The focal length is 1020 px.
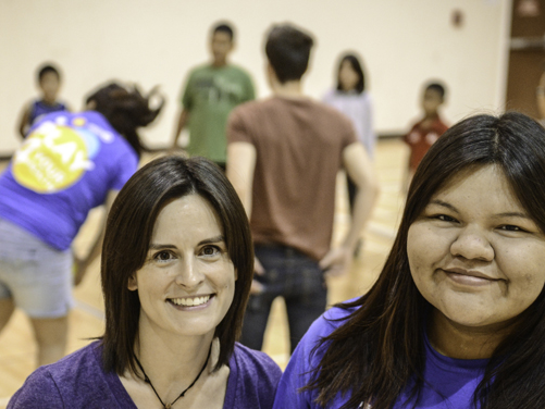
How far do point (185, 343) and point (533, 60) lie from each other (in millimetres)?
15828

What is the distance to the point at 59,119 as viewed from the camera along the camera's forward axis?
3.93 metres

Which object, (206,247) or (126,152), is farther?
(126,152)

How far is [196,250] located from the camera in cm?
175

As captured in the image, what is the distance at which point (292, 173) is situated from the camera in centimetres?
403

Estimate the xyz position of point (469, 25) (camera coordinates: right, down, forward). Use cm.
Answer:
(301, -273, 1602)

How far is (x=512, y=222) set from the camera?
150cm

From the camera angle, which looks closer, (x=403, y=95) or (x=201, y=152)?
(x=201, y=152)

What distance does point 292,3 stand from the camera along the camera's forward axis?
14.3 meters

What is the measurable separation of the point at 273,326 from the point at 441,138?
5031mm

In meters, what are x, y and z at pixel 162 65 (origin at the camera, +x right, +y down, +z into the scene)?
(-1.44, -1.81, 13.44)

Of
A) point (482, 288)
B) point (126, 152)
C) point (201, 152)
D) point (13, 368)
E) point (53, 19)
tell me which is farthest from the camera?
point (53, 19)

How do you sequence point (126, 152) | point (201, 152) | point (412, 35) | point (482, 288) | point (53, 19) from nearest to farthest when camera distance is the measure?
point (482, 288)
point (126, 152)
point (201, 152)
point (53, 19)
point (412, 35)

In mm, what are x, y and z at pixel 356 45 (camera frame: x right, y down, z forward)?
(1198, -2285, 14918)

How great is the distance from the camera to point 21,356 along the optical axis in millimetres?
5672

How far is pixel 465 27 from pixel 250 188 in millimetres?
12609

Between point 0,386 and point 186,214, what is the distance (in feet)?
12.3

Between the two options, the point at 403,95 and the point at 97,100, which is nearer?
the point at 97,100

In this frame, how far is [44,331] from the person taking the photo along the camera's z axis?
4.04 m

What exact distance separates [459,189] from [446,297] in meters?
0.16

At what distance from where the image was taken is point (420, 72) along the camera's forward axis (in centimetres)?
1562

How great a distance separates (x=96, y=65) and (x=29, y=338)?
7.35 meters

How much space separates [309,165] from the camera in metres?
4.07
